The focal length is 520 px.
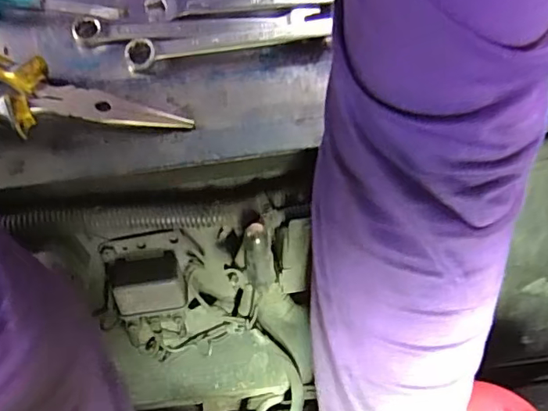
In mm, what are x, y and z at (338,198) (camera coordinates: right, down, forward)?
(34, -3, 283)

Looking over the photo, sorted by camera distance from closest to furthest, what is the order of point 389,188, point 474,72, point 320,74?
point 474,72, point 389,188, point 320,74

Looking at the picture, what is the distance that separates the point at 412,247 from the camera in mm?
264

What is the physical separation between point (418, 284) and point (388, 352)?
4.4 cm

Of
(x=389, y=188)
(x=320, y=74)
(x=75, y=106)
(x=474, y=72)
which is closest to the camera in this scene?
(x=474, y=72)

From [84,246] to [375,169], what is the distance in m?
0.212

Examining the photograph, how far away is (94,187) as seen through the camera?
32.4 cm

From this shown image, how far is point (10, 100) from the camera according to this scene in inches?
12.15

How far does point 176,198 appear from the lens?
1.116ft

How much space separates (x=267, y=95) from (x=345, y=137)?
101mm

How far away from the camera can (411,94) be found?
0.236 meters

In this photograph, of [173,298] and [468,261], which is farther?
[173,298]

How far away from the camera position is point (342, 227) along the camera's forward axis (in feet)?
0.930

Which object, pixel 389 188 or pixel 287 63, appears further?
pixel 287 63

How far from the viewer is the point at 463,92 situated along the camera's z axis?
0.748ft

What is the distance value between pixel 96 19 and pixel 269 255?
0.655 feet

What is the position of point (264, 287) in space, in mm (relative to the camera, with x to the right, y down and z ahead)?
(-7, 55, 344)

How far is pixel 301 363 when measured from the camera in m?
0.443

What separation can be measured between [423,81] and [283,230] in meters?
0.140

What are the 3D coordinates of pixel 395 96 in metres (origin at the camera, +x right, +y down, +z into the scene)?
(0.053, -0.048, 0.240)

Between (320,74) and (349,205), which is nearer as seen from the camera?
(349,205)

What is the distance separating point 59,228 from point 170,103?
0.370ft

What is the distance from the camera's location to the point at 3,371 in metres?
0.221
